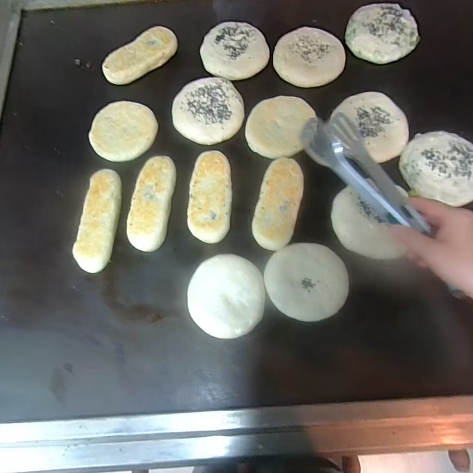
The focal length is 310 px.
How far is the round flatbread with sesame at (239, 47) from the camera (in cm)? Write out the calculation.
Opposite edges: (199, 50), (269, 50)
Physical span ≈ 13.0 cm
Apparent span = 269 - 199 = 70 px
Depth = focal length × physical span / apparent span = 310 × 13.0 / 70 = 57.6 cm
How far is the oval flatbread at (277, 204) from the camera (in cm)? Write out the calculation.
Opposite edges: (290, 158), (267, 249)
Physical span ≈ 14.2 cm
Apparent span = √((290 - 267)² + (249 - 158)²) = 94 px
Depth = focal length × physical span / apparent span = 310 × 14.2 / 94 = 46.8 cm
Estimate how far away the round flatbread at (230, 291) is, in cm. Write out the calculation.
Opposite edges: (225, 254), (225, 339)
Physical span ≈ 12.2 cm
Apparent span = 339 - 254 = 85 px
Depth = focal length × physical span / apparent span = 310 × 12.2 / 85 = 44.5 cm
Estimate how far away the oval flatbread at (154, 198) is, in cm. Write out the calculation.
Opposite edges: (159, 155), (142, 251)
Physical span ≈ 15.2 cm
Apparent span = √((159 - 142)² + (251 - 155)²) = 97 px
Depth = focal length × physical span / apparent span = 310 × 15.2 / 97 = 48.6 cm
